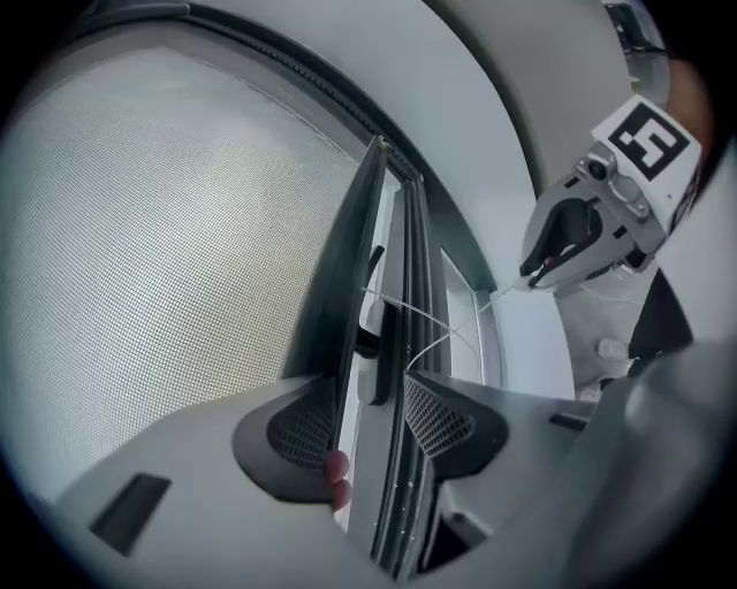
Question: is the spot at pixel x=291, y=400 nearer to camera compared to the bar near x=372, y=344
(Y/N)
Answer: Y

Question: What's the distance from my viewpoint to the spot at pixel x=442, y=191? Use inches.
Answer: Depth: 16.8 inches.

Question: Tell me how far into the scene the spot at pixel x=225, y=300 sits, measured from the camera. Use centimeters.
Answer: Maybe 12.3 centimeters.

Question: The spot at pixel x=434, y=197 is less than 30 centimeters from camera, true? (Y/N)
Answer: N

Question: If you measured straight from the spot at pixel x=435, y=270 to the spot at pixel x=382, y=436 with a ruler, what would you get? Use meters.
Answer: About 0.221 meters, straight-line.

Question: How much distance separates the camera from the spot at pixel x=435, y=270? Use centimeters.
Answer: The camera is 24.6 centimeters from the spot at pixel x=435, y=270.

